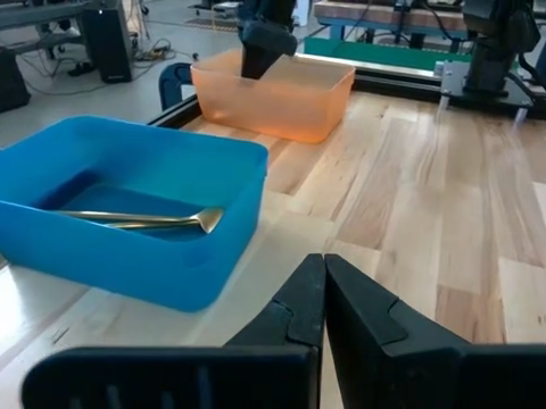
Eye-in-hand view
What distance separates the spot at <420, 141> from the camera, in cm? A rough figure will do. 45
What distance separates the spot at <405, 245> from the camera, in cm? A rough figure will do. 29
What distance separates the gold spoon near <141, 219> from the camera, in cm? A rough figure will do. 30
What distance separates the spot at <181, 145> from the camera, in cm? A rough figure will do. 32
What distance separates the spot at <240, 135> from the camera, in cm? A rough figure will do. 46
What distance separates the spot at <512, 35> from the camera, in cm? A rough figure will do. 47
